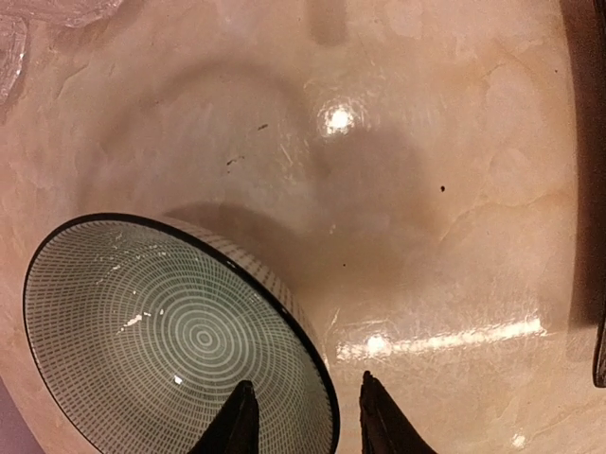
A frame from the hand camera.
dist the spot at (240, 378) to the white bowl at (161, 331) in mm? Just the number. 40
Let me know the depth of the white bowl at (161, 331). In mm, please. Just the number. 132
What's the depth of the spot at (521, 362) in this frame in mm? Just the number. 124
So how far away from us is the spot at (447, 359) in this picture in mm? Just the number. 129
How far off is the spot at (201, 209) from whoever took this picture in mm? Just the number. 130
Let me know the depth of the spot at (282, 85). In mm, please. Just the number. 116
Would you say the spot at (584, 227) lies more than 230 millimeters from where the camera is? No
